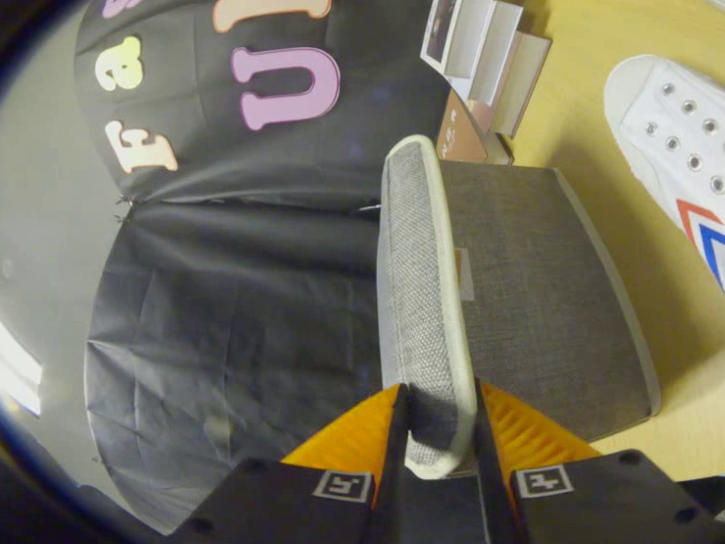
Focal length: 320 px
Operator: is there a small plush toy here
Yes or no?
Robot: no
Operator: So is the point at (201, 198) further from the camera than 60 cm, would you say? Yes or no?
Robot: yes
Operator: Check whether the point at (474, 190) lies at a greater depth than the point at (321, 79). Yes or no?
Robot: no
